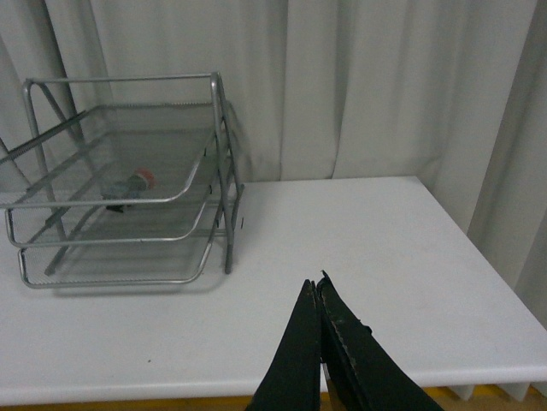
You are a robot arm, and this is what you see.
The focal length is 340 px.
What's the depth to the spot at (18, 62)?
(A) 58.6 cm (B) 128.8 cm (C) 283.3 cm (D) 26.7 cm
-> A
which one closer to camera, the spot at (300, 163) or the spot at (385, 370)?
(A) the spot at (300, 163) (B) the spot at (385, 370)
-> B
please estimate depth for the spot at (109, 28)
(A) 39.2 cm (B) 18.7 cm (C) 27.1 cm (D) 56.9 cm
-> D
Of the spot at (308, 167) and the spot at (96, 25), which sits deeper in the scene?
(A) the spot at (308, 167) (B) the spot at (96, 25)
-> A
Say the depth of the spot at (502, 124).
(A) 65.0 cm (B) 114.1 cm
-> A
